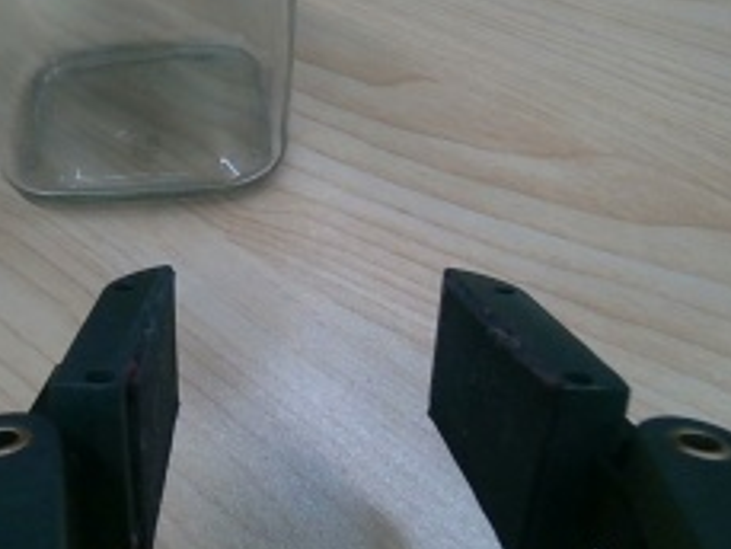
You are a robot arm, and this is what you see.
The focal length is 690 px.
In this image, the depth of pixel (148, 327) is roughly 0.083 m.
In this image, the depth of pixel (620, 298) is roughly 0.162 m.
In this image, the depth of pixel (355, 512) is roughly 0.122 m.
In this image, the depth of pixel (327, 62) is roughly 0.209 m.
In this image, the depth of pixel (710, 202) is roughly 0.186 m.
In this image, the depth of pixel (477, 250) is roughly 0.167 m.
